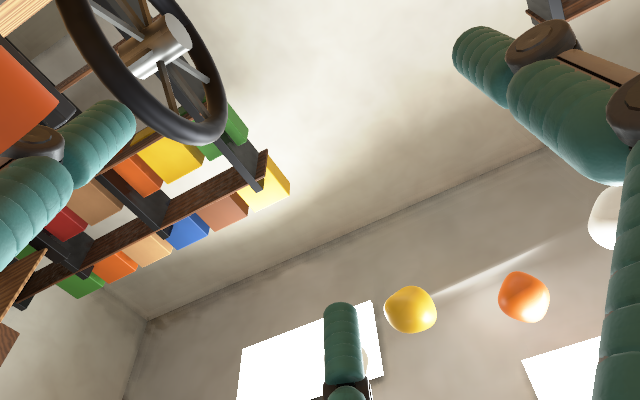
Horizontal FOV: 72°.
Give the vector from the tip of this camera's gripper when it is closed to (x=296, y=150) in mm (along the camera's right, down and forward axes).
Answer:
(-187, -395, 3402)

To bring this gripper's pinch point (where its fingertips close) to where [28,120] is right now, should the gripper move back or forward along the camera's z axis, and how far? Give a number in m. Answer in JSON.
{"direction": "back", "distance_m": 0.092}

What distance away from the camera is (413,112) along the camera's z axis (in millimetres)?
3393

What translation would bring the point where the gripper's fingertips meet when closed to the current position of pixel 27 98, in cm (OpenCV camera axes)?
(-4.6, -0.9, -9.1)

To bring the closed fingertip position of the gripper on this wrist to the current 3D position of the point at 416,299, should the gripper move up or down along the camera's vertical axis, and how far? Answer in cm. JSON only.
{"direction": "down", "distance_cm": 51.7}

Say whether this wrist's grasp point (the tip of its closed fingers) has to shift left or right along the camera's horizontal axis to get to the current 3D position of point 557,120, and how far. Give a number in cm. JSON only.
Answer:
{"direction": "right", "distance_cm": 4.9}

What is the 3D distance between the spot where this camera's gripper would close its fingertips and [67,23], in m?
0.256

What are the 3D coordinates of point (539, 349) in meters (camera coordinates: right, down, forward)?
(1.277, 0.870, 2.548)

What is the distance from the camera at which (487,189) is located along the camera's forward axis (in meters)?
3.624

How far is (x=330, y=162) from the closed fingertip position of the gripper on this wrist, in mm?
3499

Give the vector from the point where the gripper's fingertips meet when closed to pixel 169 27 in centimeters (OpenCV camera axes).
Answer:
(-12.8, -14.3, 21.8)

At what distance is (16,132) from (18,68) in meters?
0.012

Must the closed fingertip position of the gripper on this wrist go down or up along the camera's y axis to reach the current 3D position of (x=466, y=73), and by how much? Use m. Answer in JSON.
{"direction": "up", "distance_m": 0.029}

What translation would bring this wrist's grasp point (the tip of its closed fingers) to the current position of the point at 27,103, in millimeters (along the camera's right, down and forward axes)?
(-46, -8, -91)

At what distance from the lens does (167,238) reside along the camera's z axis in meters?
3.268

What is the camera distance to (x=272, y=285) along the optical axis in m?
4.186

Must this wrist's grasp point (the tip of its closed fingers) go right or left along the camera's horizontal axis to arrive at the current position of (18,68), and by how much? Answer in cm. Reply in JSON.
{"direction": "left", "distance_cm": 4.9}

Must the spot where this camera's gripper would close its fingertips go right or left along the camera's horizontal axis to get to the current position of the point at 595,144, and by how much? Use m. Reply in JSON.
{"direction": "right", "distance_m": 0.050}
